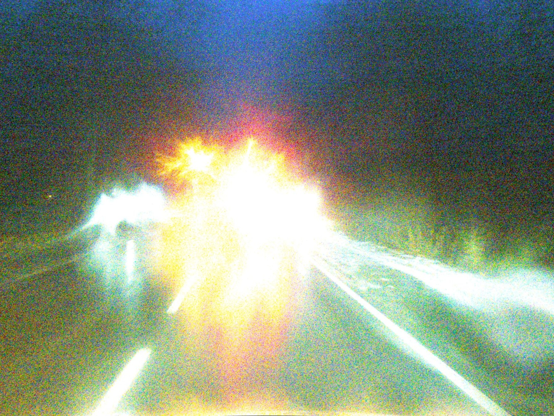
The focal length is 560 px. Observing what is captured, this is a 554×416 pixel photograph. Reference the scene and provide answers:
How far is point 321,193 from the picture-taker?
31.7 meters

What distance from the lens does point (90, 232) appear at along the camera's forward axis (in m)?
22.6

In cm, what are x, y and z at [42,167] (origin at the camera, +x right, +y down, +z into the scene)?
(-952, -158, 2253)

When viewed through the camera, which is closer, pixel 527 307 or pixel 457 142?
pixel 527 307

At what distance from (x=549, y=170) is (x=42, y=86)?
1895cm

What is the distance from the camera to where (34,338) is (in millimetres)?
6396

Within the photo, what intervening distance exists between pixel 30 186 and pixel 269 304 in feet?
47.7

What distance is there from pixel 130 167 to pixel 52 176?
8.19 metres

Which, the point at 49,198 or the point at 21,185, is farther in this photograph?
the point at 49,198

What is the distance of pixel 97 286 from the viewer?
28.0 meters

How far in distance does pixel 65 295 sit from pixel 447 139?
48.4 feet

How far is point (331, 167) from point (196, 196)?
44.5 m

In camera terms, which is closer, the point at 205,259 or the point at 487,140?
the point at 205,259

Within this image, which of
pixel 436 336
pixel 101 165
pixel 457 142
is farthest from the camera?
pixel 101 165

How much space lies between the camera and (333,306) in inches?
325

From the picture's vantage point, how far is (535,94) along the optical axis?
19.1 meters

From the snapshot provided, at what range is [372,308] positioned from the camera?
8.46 meters

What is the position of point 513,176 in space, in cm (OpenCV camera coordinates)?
(412, -51, 982)

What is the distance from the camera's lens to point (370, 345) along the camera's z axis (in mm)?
6254

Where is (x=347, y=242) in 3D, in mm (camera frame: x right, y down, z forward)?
(2513, 1165, 19985)

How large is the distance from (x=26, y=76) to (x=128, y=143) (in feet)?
39.9

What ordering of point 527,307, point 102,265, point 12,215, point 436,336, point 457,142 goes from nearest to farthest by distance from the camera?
point 436,336 → point 527,307 → point 12,215 → point 457,142 → point 102,265

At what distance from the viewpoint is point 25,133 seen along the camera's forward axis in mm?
18211
